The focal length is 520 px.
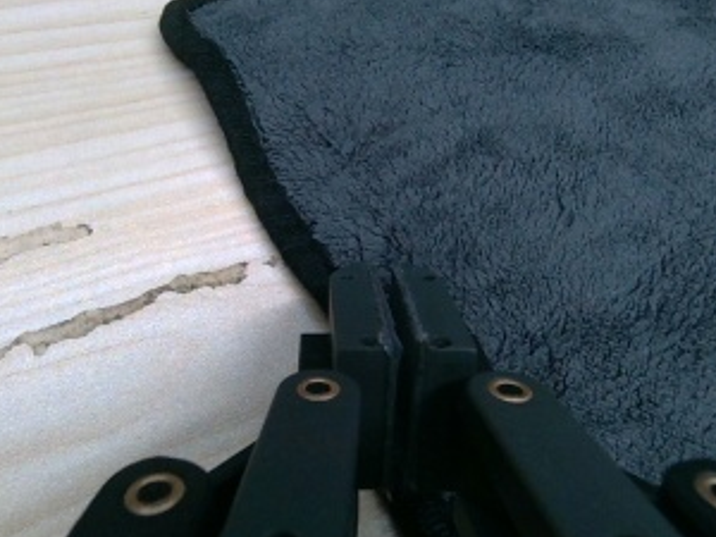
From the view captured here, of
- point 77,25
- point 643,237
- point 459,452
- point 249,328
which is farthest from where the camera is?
point 77,25

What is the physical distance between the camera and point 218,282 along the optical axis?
0.12m

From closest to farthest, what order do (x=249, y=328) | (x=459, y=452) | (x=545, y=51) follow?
(x=459, y=452), (x=249, y=328), (x=545, y=51)

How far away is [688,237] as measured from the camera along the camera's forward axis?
0.14 m

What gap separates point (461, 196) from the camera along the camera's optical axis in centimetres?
13.2

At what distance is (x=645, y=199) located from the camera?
0.490 ft

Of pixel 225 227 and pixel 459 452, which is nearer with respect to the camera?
pixel 459 452

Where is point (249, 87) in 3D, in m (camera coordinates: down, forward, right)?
(-0.051, 0.146, -0.031)

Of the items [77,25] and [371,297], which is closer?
[371,297]

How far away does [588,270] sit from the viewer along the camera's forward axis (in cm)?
12.2

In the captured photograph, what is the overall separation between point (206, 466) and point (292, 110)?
9.5 centimetres

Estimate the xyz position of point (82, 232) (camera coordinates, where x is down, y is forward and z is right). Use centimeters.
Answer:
(-0.8, 12.0, -6.5)

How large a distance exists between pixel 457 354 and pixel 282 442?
0.097 ft

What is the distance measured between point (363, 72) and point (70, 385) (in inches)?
4.71

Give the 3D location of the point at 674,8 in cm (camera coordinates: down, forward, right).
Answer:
(-10.5, 21.3, 12.7)

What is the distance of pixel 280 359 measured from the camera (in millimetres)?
111

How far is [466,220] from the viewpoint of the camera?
0.13 meters

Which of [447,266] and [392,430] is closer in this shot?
[392,430]

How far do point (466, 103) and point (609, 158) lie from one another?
4.7cm

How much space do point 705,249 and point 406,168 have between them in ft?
0.26

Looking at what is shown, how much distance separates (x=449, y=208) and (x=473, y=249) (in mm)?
14

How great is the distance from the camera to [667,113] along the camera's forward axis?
178mm

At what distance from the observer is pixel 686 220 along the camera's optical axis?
145 millimetres
